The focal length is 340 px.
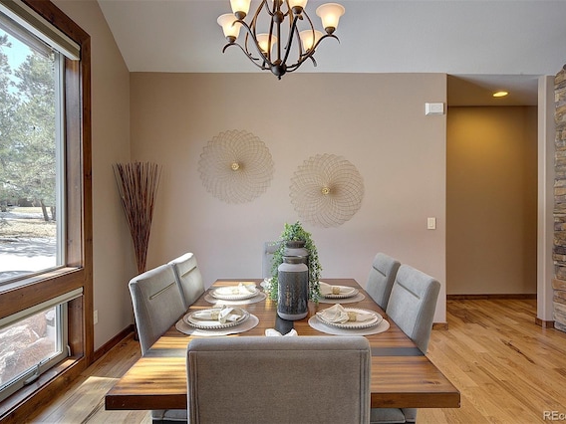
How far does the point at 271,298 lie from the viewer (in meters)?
1.77

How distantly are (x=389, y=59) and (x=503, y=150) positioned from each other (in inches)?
87.2

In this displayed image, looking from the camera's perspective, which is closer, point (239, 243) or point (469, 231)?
point (239, 243)

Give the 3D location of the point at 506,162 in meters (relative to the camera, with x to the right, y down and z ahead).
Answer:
(2.86, -0.63, 4.25)

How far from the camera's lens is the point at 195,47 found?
10.1 feet

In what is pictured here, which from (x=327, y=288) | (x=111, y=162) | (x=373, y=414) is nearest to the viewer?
(x=373, y=414)

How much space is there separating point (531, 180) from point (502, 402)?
10.7ft

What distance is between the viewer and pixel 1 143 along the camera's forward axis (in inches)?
75.8

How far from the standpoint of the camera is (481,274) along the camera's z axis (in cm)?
432

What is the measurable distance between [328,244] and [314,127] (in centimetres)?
116

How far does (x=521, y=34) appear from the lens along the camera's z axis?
2944 millimetres

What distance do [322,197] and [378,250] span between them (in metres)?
0.77

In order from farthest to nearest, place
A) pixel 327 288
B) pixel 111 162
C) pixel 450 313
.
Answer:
pixel 450 313, pixel 111 162, pixel 327 288

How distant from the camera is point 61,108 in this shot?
246cm

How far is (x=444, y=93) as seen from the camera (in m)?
3.26

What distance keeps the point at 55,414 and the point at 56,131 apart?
184 centimetres

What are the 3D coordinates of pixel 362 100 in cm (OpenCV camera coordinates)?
(78, -111, 331)

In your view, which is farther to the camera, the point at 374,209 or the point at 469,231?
the point at 469,231

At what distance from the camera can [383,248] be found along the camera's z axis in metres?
3.33

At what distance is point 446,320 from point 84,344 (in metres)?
3.29

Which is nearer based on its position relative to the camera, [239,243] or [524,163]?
[239,243]

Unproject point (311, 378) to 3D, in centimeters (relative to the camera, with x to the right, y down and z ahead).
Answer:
(6, 38, 76)

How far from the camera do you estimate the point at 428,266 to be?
332 cm
